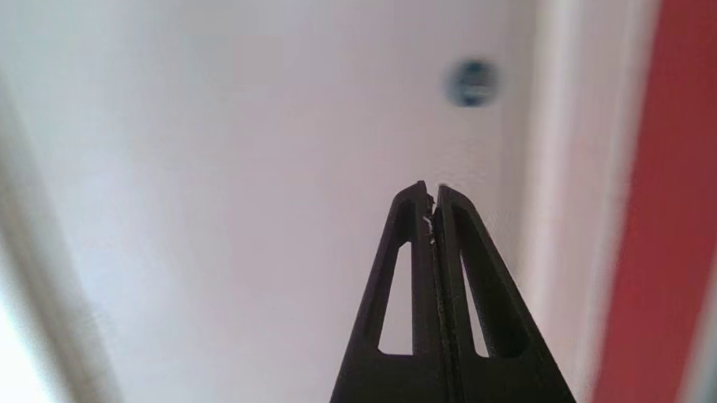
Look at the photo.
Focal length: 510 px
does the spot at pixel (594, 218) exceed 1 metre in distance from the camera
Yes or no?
No
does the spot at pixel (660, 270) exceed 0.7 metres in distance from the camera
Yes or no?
No
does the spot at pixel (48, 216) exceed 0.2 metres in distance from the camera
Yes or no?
Yes
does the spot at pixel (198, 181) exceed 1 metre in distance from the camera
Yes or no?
No
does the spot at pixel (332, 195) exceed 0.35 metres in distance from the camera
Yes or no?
Yes
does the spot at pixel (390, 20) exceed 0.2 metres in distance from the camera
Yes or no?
Yes
